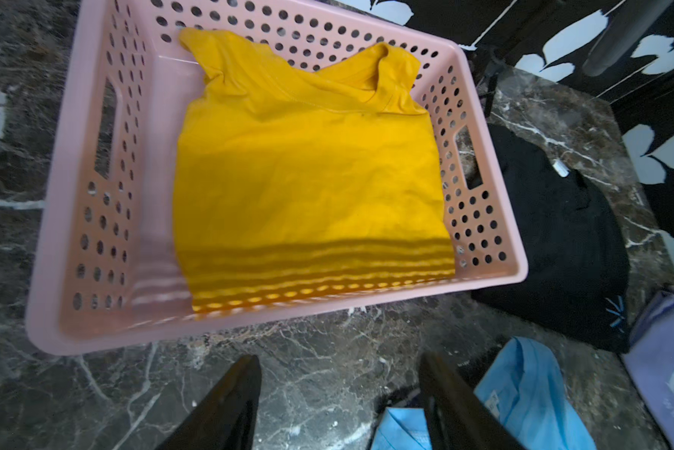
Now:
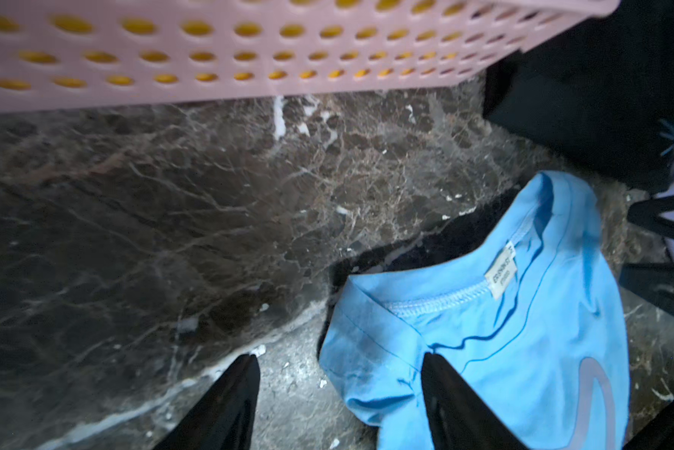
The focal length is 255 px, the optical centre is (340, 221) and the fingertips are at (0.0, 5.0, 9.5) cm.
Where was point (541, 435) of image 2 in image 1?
out of view
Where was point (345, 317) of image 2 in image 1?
[383, 437]
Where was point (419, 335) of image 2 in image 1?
out of view
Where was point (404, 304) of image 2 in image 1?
[421, 433]
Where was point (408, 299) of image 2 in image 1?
[423, 430]
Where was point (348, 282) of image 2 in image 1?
[385, 412]
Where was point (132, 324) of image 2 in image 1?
[268, 427]
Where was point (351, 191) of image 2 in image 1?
[388, 347]
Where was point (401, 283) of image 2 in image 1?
[418, 417]
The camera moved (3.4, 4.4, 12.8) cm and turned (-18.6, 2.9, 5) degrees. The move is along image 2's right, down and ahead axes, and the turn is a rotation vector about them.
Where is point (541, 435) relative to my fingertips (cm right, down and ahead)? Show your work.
In image 1: out of view, so can't triangulate
Estimated depth ≈ 17.6 cm
Right of the camera ≈ 14.0 cm
Down from the camera ≈ 13.9 cm
Offset = (right, down, depth) - fingertips = (14.0, 13.9, 17.6) - (0.0, 5.0, 9.5) = (14.0, 8.9, 8.1) cm
If I closed now, would that point be between the fingertips? no
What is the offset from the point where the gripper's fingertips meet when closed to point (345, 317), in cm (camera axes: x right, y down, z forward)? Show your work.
In image 1: (383, 437)
Lens distortion: small
Without the rotation = (383, 437) rotated by (18.6, -2.9, -5) degrees = (375, 318)
Shift in x = 375 - 345 = 30 px
Pixels from centre = 375 - 340 = 35 px
Depth = (focal length * move right - pixels from centre * move ahead) / shift = (255 * 3.4 - 35 * 12.8) / 30 = (867 - 448) / 30 = 419 / 30 = 14.0 cm
Right of the camera ≈ 0.3 cm
Down from the camera ≈ 4.9 cm
Offset = (right, down, depth) - fingertips = (0.3, 4.9, 14.0) - (0.0, 5.0, 9.5) = (0.3, -0.1, 4.5) cm
If I closed now, would that point be between the fingertips? no
